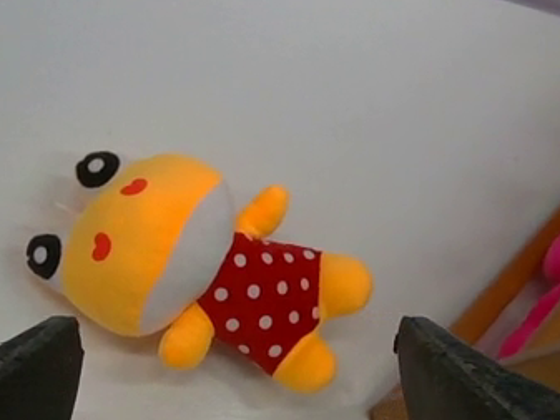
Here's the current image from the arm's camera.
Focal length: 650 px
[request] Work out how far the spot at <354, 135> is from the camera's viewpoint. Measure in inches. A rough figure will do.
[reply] 22
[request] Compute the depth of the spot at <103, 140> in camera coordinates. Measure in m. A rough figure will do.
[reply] 0.47
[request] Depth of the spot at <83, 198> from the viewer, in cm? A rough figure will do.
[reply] 41
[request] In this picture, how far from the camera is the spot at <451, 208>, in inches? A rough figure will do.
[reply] 22
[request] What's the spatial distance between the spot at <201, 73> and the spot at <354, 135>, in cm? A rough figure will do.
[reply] 13
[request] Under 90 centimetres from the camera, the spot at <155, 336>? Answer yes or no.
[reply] yes
